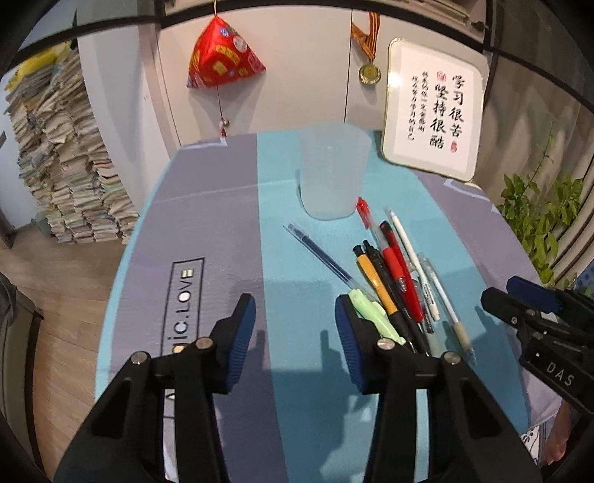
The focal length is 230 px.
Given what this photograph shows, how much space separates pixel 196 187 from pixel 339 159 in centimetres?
21.8

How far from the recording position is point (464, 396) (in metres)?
0.047

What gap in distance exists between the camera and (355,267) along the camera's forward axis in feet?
0.730

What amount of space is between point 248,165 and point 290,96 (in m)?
0.354

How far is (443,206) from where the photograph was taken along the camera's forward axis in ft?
0.938

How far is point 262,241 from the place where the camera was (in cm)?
24.4

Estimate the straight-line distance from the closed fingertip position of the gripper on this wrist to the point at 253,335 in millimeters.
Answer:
74

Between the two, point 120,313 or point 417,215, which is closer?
point 120,313

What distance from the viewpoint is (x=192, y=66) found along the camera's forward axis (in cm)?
35.9

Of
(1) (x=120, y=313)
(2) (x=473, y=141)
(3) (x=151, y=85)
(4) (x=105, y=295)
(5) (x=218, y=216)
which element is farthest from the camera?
(4) (x=105, y=295)

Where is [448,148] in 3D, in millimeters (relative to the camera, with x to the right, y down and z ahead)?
(265, -165, 312)

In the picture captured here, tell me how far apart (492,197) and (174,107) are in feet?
3.802

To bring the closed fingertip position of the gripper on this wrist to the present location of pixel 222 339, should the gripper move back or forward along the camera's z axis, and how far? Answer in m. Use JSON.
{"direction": "back", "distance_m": 0.053}

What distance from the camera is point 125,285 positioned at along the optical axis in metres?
0.200

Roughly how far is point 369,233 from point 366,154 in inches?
3.55

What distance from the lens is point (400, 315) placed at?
17.9cm

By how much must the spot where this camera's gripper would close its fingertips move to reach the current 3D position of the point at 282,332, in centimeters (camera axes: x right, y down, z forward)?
(-1.3, 4.0, 5.0)

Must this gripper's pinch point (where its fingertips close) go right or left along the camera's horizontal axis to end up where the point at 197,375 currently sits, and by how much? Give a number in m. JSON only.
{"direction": "left", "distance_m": 0.031}

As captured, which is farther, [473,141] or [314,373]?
[473,141]

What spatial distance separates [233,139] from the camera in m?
0.409

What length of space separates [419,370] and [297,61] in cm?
66.1

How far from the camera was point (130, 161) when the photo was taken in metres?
0.554

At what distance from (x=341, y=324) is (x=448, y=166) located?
376 mm

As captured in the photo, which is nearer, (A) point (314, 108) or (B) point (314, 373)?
(B) point (314, 373)

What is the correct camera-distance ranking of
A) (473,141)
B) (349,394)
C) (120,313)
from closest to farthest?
(349,394)
(120,313)
(473,141)

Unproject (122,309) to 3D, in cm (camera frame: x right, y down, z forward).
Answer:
(-18.8, 7.1, 18.2)

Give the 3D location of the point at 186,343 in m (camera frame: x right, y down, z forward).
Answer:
(-0.098, 0.089, 0.168)
